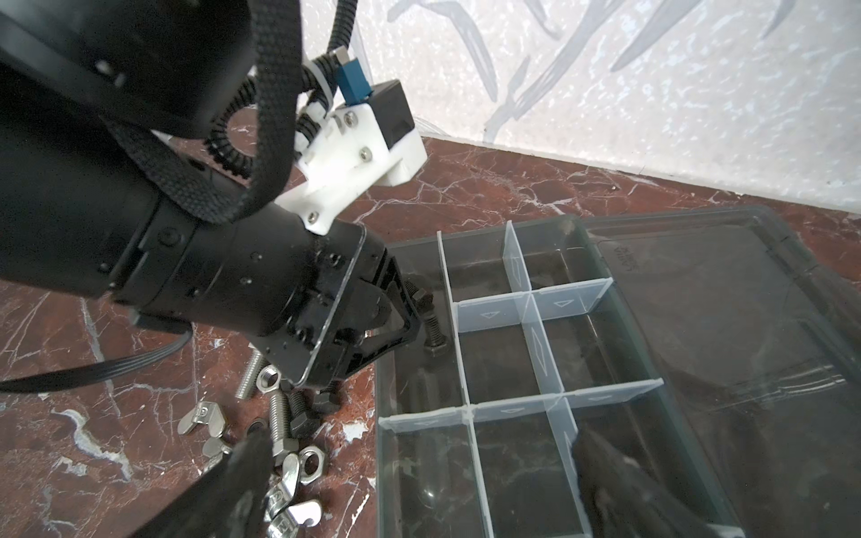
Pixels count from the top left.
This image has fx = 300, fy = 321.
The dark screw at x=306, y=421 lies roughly 18.4 centimeters from the fingertips.
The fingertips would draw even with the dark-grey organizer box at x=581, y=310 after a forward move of 16.8 centimeters.
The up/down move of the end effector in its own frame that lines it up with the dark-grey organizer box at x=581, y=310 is 6.8 centimeters down.
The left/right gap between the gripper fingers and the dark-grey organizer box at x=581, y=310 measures 15.1 centimeters to the right.
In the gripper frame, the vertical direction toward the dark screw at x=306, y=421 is down.
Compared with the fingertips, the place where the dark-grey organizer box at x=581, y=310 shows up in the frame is higher.
